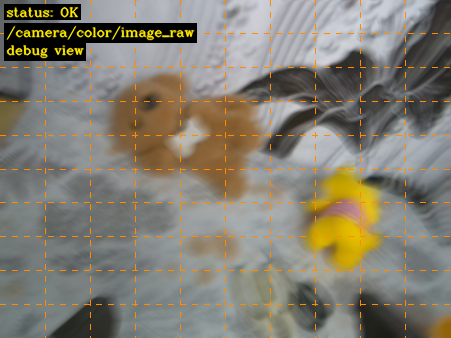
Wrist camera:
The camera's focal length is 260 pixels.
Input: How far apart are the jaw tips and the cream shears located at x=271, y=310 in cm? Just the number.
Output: 26.3
